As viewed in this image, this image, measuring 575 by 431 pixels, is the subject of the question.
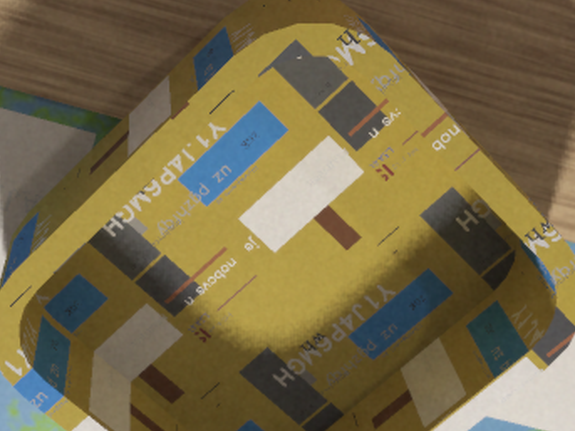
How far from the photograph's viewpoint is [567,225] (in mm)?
258

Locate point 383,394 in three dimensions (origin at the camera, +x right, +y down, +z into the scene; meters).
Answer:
(0.022, 0.042, 0.261)

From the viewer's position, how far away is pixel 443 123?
0.697 ft

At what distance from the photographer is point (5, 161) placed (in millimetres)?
238

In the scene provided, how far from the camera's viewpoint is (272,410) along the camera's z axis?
0.866 ft

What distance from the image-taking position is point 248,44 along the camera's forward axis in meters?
0.203

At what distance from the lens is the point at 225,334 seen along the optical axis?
25.5cm

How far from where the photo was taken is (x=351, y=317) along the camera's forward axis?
25.7 centimetres

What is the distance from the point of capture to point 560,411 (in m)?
0.279

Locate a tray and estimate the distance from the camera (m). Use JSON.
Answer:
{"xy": [282, 282], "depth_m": 0.251}

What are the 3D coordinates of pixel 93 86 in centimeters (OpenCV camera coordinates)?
(-4.0, -2.7, 23.2)
